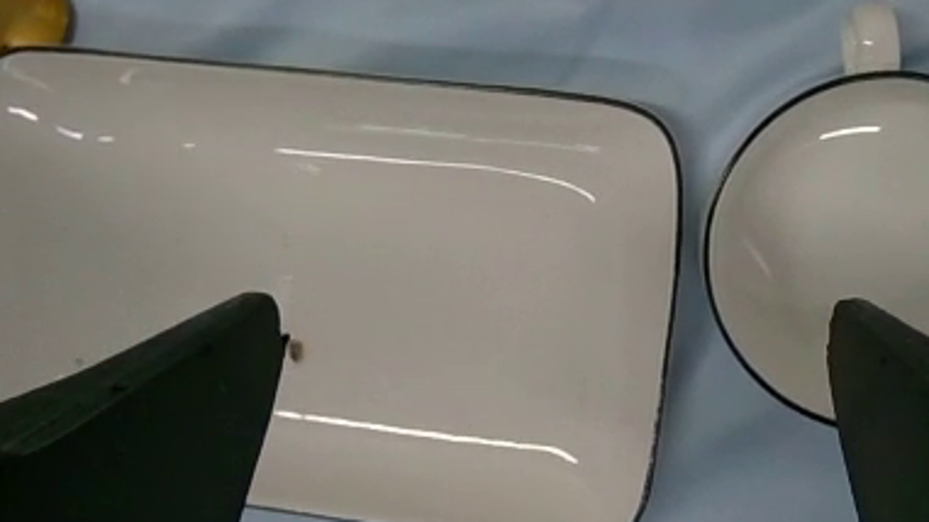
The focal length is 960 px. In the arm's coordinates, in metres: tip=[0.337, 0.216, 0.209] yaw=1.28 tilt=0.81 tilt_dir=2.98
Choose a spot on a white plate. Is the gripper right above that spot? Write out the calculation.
White plate: pixel (464, 250)
Spot straight below the gripper: (641, 219)
Offset right in the picture ≈ -0.061 m
Offset up in the picture ≈ -0.012 m
Picture right, in the arm's axes = (cos(yaw), sin(yaw)) = (cos(1.28), sin(1.28)) = (0.287, 0.958)
Picture up, in the arm's axes = (-sin(yaw), cos(yaw)) = (-0.958, 0.287)
Move = offset right · picture right + offset up · picture up = -0.061 · (0.287, 0.958) + (-0.012) · (-0.958, 0.287) = (-0.006, -0.062) m
New position = tip + move = (0.337, 0.216) + (-0.006, -0.062) = (0.331, 0.154) m
Length of the move = √((-0.006)² + (-0.062)²) = 0.062 m
Lined up (within 0.02 m)? 0.062 ≥ 0.02, so no
